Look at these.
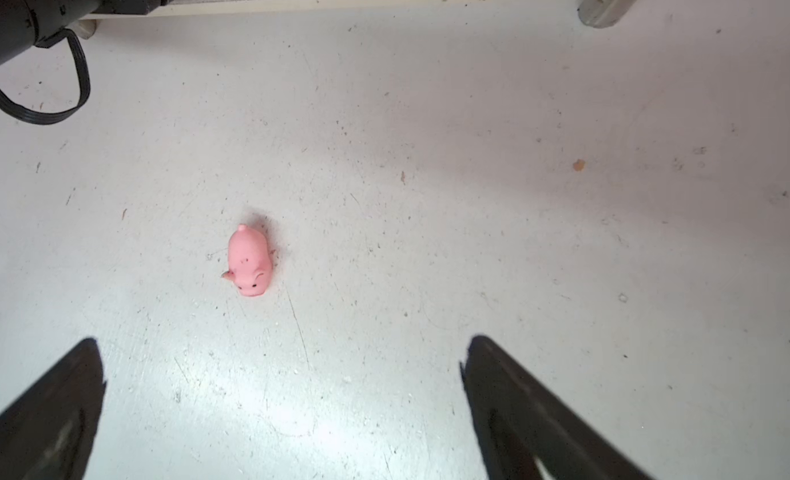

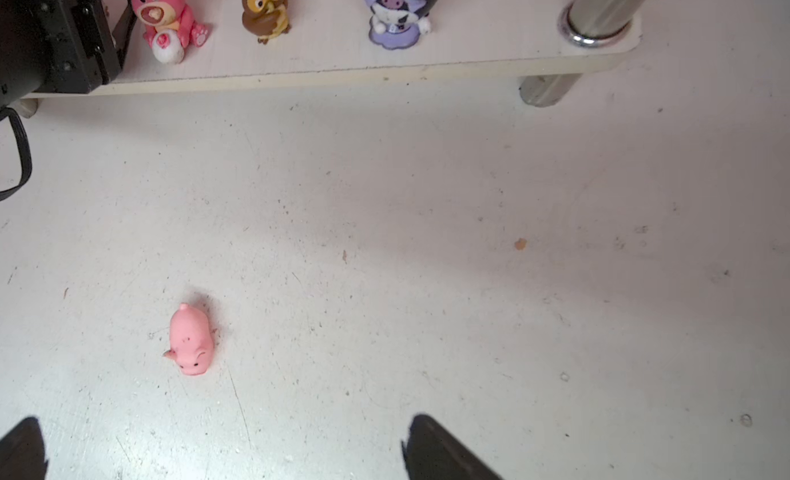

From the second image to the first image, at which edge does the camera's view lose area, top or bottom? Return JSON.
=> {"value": "top"}
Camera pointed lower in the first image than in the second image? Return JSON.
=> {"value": "yes"}
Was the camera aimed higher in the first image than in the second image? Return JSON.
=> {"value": "no"}
